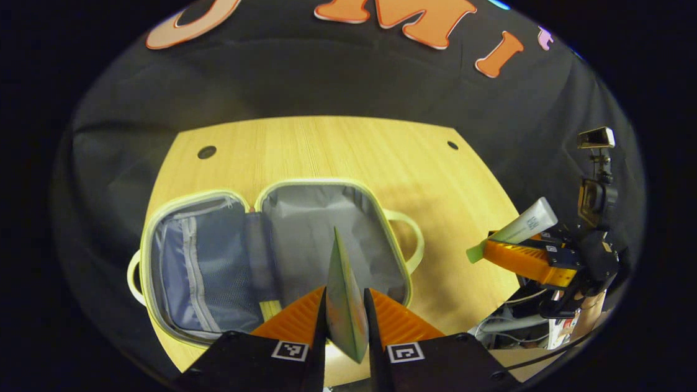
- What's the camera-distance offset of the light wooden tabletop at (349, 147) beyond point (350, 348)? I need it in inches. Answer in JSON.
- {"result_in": 18.7}
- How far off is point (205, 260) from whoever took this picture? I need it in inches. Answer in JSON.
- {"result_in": 9.9}
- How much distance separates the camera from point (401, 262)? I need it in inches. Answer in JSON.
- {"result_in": 11.9}
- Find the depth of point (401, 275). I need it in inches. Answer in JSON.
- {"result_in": 11.5}
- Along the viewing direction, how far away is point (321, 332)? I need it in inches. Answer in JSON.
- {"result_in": 3.2}
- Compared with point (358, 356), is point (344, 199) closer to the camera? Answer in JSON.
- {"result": false}
